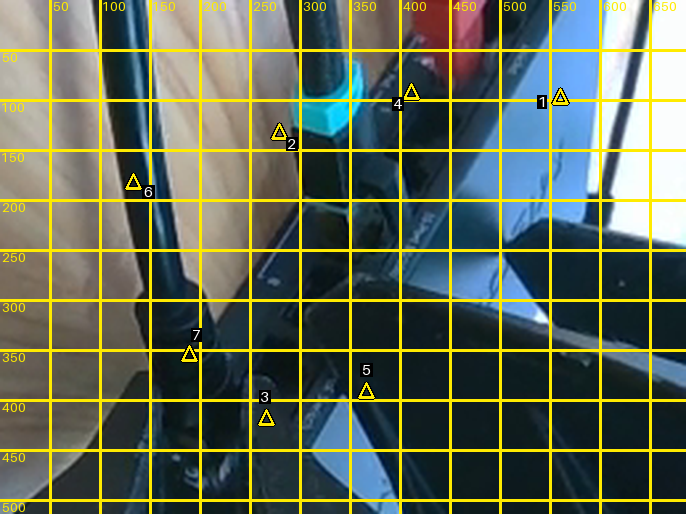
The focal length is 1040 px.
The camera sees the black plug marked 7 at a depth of 13.6 cm.
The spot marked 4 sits 19.3 cm from the camera.
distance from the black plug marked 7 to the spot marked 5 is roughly 3.0 cm
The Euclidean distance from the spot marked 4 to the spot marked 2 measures 3.4 cm.
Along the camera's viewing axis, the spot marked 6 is 12.1 cm out.
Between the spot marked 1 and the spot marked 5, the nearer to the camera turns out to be the spot marked 5.
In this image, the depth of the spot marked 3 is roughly 12.8 cm.
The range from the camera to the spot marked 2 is 17.0 cm.
